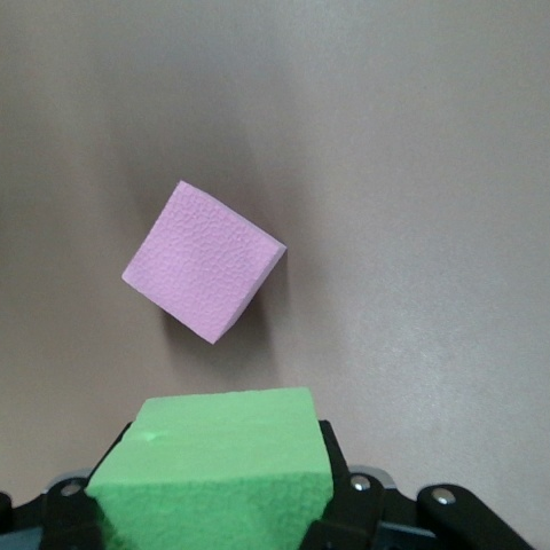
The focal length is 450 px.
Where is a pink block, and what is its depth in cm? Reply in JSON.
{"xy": [204, 260], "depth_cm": 22.3}
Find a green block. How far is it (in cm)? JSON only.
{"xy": [215, 458], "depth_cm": 11.6}
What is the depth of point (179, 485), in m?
0.105
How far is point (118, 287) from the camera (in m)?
0.298
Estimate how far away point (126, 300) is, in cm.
29.8
